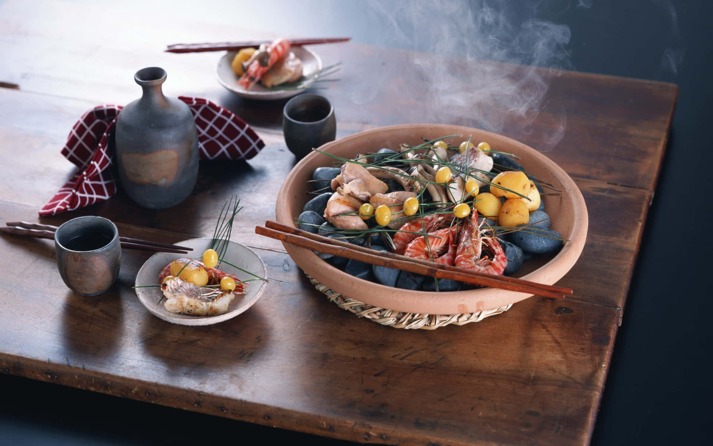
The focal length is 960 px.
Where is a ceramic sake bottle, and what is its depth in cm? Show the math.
Pixel: (157, 145)
Endpoints: (150, 68), (161, 207)
Size in the image = √((161 - 150)² + (207 - 68)²) = 139 px
Physical size ≈ 12.0 cm
Distance from the camera = focal length · physical size / size in the image = 960 · 12.0 / 139 = 82.9 cm
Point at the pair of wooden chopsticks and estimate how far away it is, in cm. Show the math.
Pixel: (405, 261)
Endpoints: (255, 229), (570, 293)
Size in the image = √((570 - 255)² + (293 - 229)²) = 321 px
Physical size ≈ 23.7 cm
Distance from the camera = focal length · physical size / size in the image = 960 · 23.7 / 321 = 70.9 cm
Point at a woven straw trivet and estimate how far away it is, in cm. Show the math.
Pixel: (402, 316)
Endpoints: (309, 280), (506, 310)
Size in the image = √((506 - 309)² + (310 - 280)²) = 199 px
Physical size ≈ 15.1 cm
Distance from the camera = focal length · physical size / size in the image = 960 · 15.1 / 199 = 72.8 cm
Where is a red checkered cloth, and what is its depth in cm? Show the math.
Pixel: (99, 152)
Endpoints: (39, 212), (247, 124)
Size in the image = √((247 - 39)² + (212 - 124)²) = 226 px
Physical size ≈ 21.0 cm
Distance from the camera = focal length · physical size / size in the image = 960 · 21.0 / 226 = 89.2 cm
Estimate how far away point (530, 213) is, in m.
0.775
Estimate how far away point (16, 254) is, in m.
0.806
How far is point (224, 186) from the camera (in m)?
0.893
